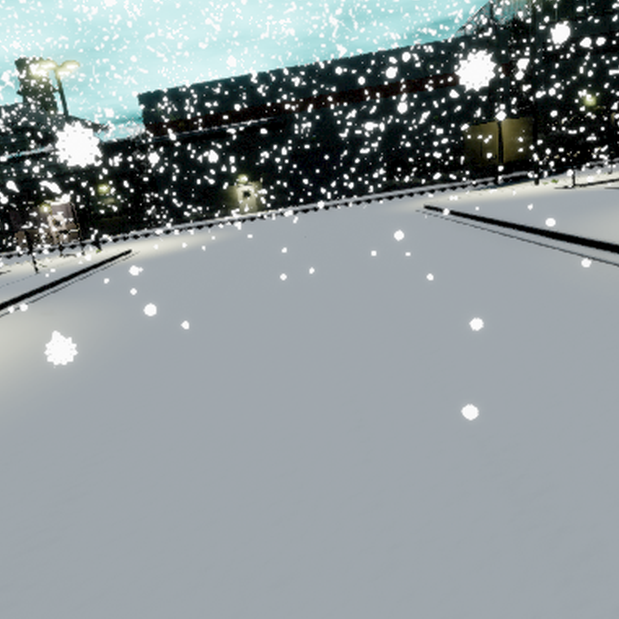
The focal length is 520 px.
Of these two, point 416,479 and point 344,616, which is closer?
point 344,616

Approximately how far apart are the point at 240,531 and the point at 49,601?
1.34 meters

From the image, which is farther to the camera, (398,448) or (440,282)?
(440,282)

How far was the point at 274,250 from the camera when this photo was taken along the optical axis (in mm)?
20019

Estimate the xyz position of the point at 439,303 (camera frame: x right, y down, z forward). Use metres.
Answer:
(2.23, -0.08, 9.28)

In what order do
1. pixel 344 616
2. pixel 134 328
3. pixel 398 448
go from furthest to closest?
pixel 134 328
pixel 398 448
pixel 344 616

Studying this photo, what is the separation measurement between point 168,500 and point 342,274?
31.1ft

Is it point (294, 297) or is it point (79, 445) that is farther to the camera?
point (294, 297)

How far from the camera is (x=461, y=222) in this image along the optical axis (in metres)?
19.5

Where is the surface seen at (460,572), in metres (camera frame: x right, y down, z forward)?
(0.91, 1.61, 3.20)

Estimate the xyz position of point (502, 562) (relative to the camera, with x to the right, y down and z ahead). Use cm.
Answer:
(118, 156, 324)

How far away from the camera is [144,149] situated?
42.9m

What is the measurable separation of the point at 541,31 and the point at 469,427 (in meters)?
46.8

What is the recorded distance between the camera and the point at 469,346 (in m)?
7.04

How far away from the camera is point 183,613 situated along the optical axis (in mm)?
3116

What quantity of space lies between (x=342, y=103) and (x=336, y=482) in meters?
43.4

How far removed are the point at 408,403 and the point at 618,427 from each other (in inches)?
73.5

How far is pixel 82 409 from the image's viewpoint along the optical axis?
6.62 metres

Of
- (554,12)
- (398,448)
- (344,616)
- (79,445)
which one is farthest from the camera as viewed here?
(554,12)

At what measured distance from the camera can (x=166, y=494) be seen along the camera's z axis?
4.42 metres

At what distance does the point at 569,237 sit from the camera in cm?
1262

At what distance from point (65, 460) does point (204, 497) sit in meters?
1.94

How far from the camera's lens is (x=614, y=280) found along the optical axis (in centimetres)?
916
